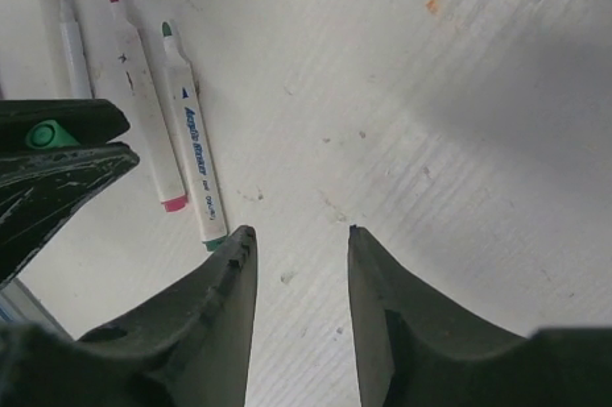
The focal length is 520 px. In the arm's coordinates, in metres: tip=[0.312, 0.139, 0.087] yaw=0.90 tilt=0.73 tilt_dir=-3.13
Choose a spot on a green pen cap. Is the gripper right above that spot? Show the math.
Green pen cap: pixel (46, 136)
Where the gripper would land: (388, 170)
Offset right in the image: about -0.095 m
Offset up in the image: about 0.020 m
Image right, in the arm's axes = (cos(yaw), sin(yaw)) = (cos(0.90), sin(0.90)) = (0.622, 0.783)
Image up, in the arm's axes = (-sin(yaw), cos(yaw)) = (-0.783, 0.622)
Move = offset right * image right + offset up * image up = -0.095 * (0.622, 0.783) + 0.020 * (-0.783, 0.622) = (-0.075, -0.062) m
New position = tip + move = (0.312, 0.139) + (-0.075, -0.062) = (0.237, 0.077) m
Length of the move = sqrt((-0.075)^2 + (-0.062)^2) = 0.097 m
Lined up (within 0.02 m)? 0.097 >= 0.02, so no
